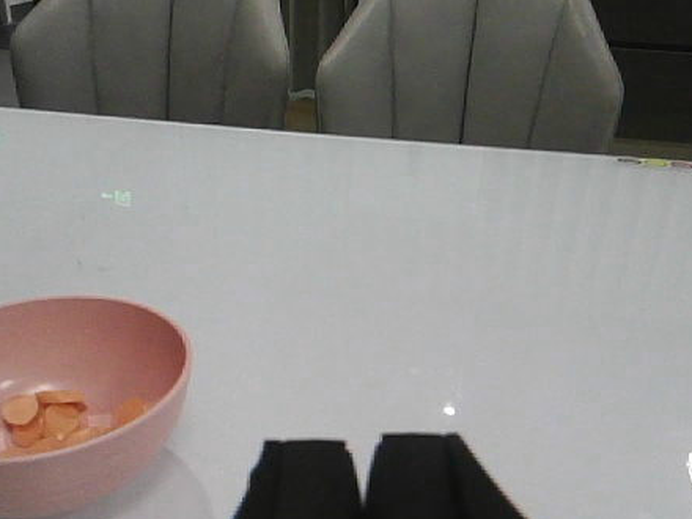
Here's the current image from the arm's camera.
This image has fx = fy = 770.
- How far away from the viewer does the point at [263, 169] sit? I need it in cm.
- 78.6 centimeters
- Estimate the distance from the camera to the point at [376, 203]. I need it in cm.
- 71.1 centimeters
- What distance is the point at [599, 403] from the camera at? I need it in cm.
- 43.8 centimeters
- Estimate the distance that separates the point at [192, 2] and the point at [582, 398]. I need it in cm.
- 112.8 centimeters
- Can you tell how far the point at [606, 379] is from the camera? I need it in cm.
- 46.0 centimeters
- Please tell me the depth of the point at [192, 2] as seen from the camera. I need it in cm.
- 135.8 centimeters
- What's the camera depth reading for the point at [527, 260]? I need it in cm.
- 60.9 centimeters
